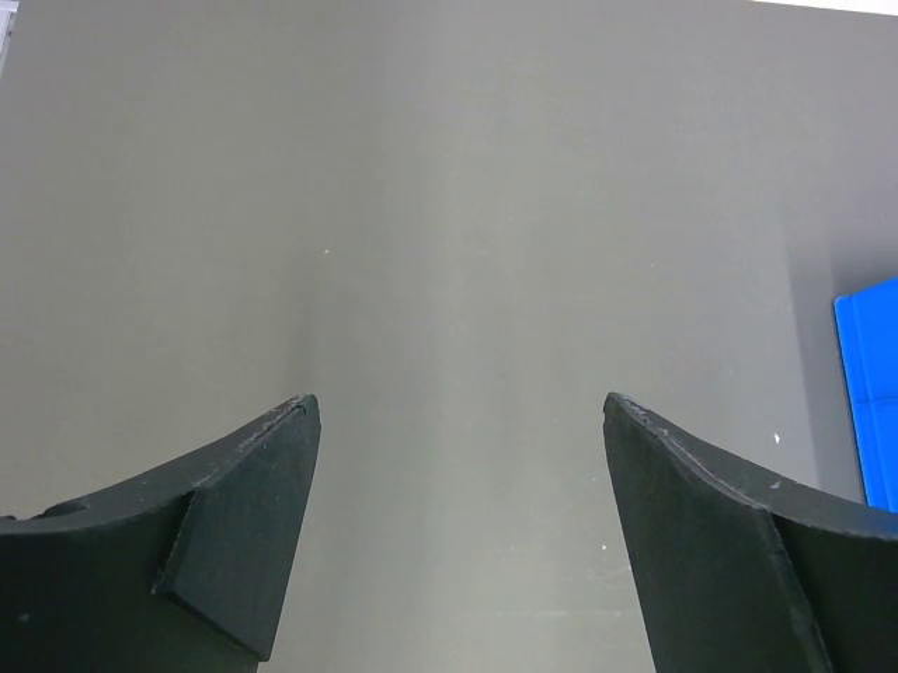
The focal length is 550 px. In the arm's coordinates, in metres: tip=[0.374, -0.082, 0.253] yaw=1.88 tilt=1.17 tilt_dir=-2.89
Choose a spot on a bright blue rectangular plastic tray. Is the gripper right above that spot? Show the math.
Bright blue rectangular plastic tray: pixel (865, 314)
Going straight down, the gripper lands at: (420, 466)
Gap right in the image ≈ 0.327 m
Gap up in the image ≈ 0.109 m
Image right, in the arm's axes = (cos(yaw), sin(yaw)) = (cos(1.88), sin(1.88)) = (-0.304, 0.953)
Image up, in the arm's axes = (-sin(yaw), cos(yaw)) = (-0.953, -0.304)
Move = gap right × image right + gap up × image up = 0.327 × (-0.304, 0.953) + 0.109 × (-0.953, -0.304) = (-0.203, 0.278) m
Goal = tip + move = (0.374, -0.082) + (-0.203, 0.278) = (0.171, 0.196) m
Length of the move = √((-0.203)² + 0.278²) = 0.344 m
Lined up (within 0.02 m)? 0.344 ≥ 0.02, so no
